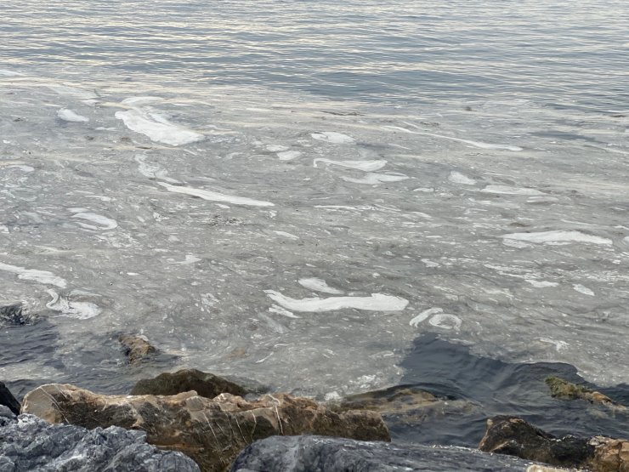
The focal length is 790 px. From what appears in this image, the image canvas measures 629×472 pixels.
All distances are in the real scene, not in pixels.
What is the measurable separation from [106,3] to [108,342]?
21.7m

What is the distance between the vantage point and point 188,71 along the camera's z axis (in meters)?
14.8

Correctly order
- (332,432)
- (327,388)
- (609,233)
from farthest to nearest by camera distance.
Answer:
(609,233), (327,388), (332,432)

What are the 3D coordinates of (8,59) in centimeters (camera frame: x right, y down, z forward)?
(-582, -334, 1501)

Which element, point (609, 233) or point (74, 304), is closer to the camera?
point (74, 304)

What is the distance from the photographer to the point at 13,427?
9.96ft

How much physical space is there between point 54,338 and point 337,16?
19837 millimetres

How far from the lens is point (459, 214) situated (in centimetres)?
723

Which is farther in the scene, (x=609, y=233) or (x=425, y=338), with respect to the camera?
(x=609, y=233)

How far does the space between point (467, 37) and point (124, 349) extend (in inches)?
670

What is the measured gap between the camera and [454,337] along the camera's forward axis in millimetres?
5152

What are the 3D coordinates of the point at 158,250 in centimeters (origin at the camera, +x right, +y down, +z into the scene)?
(-126, 12, 637)

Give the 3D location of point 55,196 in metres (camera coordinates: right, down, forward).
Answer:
(-2.47, -0.38, 7.55)

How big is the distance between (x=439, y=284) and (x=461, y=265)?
0.41 meters

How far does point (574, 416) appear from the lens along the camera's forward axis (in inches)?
169

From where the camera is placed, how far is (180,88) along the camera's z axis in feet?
42.4

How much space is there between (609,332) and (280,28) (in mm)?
17050

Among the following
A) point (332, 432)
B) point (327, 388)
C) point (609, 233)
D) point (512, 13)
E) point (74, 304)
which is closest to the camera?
point (332, 432)

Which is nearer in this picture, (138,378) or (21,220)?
(138,378)

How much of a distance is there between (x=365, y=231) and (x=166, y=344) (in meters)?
2.39

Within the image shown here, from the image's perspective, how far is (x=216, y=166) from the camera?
8.59m

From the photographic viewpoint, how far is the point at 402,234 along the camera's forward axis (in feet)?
22.1

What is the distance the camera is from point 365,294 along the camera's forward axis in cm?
567
